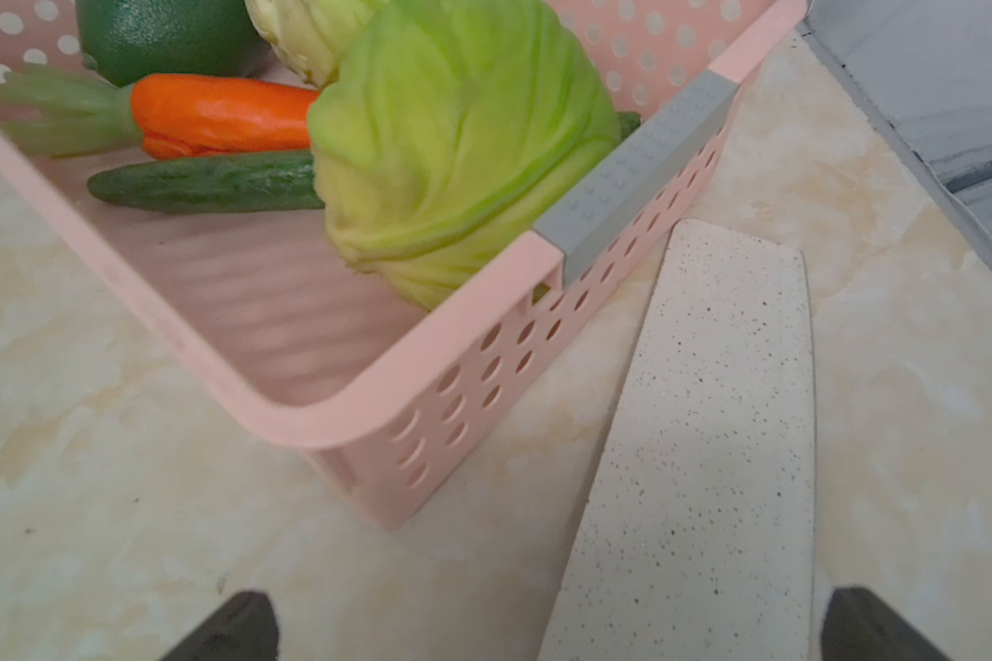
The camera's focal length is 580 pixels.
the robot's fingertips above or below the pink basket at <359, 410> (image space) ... below
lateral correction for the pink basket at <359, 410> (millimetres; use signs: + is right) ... -33
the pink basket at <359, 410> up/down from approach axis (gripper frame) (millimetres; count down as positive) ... -23
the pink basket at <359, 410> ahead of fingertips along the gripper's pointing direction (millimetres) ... 13
